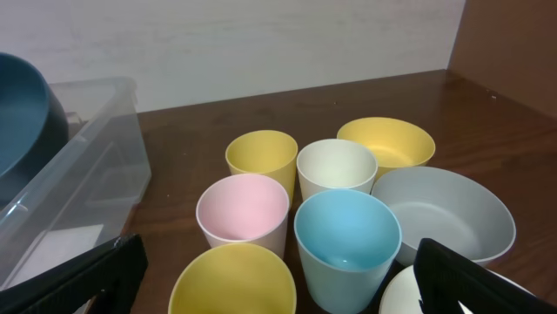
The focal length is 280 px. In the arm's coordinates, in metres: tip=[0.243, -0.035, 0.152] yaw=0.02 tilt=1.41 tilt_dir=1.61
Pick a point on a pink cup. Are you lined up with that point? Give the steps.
Pink cup: pixel (244, 203)
Going straight down, the gripper lands: below the image
Error right in the image: about -0.043 m
Error up in the image: about 0.144 m
Image right, in the arm's axes = (cos(yaw), sin(yaw)) = (cos(0.02), sin(0.02)) = (1.000, 0.020)
Image up, in the arm's axes = (-sin(yaw), cos(yaw)) = (-0.020, 1.000)
Move = error right * image right + error up * image up = -0.043 * (1.000, 0.020) + 0.144 * (-0.020, 1.000) = (-0.046, 0.143) m
Goal = tip + move = (0.243, -0.035) + (-0.046, 0.143) = (0.197, 0.108) m
Distance to move = sqrt((-0.046)^2 + 0.143^2) = 0.150 m
Lined up (within 0.02 m)? 0.150 >= 0.02, so no
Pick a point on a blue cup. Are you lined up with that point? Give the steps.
Blue cup: pixel (346, 227)
Going straight down, the gripper lands: below the image
Error right in the image: about 0.049 m
Error up in the image: about 0.115 m
Image right, in the arm's axes = (cos(yaw), sin(yaw)) = (cos(0.02), sin(0.02)) = (1.000, 0.020)
Image up, in the arm's axes = (-sin(yaw), cos(yaw)) = (-0.020, 1.000)
Move = error right * image right + error up * image up = 0.049 * (1.000, 0.020) + 0.115 * (-0.020, 1.000) = (0.047, 0.116) m
Goal = tip + move = (0.243, -0.035) + (0.047, 0.116) = (0.290, 0.081) m
Distance to move = sqrt(0.047^2 + 0.116^2) = 0.125 m
Lined up (within 0.02 m)? 0.125 >= 0.02, so no
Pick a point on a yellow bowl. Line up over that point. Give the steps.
Yellow bowl: pixel (262, 153)
Going straight down, the gripper lands: below the image
Error right in the image: about -0.029 m
Error up in the image: about 0.220 m
Image right, in the arm's axes = (cos(yaw), sin(yaw)) = (cos(0.02), sin(0.02)) = (1.000, 0.020)
Image up, in the arm's axes = (-sin(yaw), cos(yaw)) = (-0.020, 1.000)
Move = error right * image right + error up * image up = -0.029 * (1.000, 0.020) + 0.220 * (-0.020, 1.000) = (-0.033, 0.219) m
Goal = tip + move = (0.243, -0.035) + (-0.033, 0.219) = (0.210, 0.184) m
Distance to move = sqrt((-0.033)^2 + 0.219^2) = 0.221 m
Lined up before moving (within 0.02 m)? 0.221 >= 0.02, so no
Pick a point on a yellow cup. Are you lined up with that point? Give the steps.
Yellow cup: pixel (237, 280)
Going straight down, the gripper lands: below the image
Error right in the image: about -0.042 m
Error up in the image: about 0.064 m
Image right, in the arm's axes = (cos(yaw), sin(yaw)) = (cos(0.02), sin(0.02)) = (1.000, 0.020)
Image up, in the arm's axes = (-sin(yaw), cos(yaw)) = (-0.020, 1.000)
Move = error right * image right + error up * image up = -0.042 * (1.000, 0.020) + 0.064 * (-0.020, 1.000) = (-0.043, 0.063) m
Goal = tip + move = (0.243, -0.035) + (-0.043, 0.063) = (0.200, 0.028) m
Distance to move = sqrt((-0.043)^2 + 0.063^2) = 0.076 m
Lined up (within 0.02 m)? 0.076 >= 0.02, so no
